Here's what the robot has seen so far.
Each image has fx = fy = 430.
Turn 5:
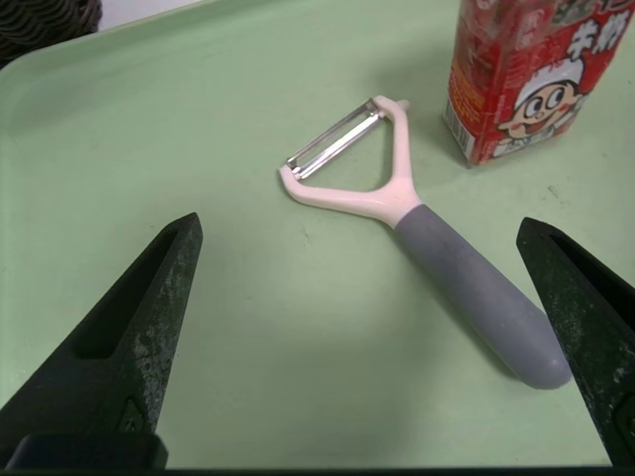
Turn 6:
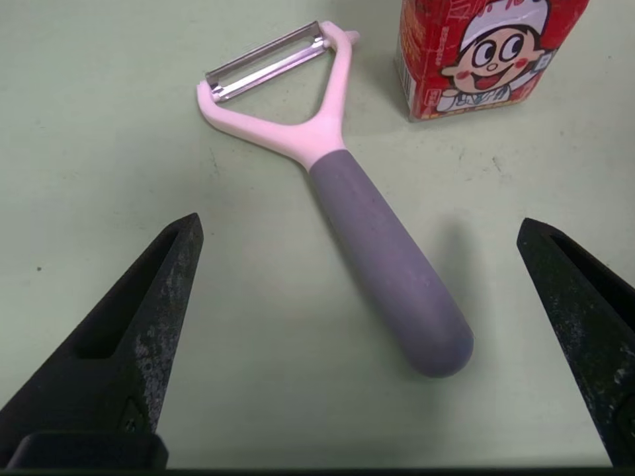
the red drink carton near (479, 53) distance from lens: 13.5cm
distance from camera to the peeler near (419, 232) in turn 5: 17.4cm
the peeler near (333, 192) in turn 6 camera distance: 15.1cm
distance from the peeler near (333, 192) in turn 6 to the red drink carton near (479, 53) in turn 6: 6.5cm
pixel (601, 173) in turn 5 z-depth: 18.5cm
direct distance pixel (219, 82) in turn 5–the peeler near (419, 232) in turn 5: 13.8cm
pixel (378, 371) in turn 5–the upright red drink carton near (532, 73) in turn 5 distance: 12.5cm
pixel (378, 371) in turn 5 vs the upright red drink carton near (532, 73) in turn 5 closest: The upright red drink carton near (532, 73) in turn 5
